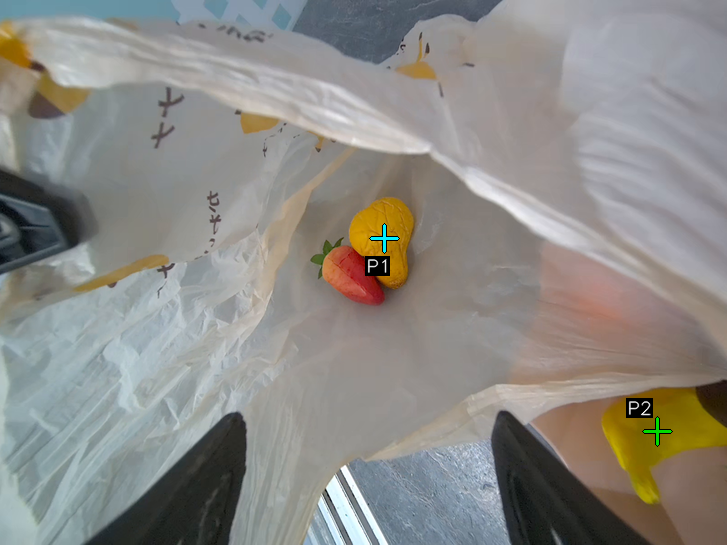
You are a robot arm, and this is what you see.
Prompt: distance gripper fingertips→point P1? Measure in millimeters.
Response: 211 millimeters.

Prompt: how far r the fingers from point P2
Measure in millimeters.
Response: 176 millimeters.

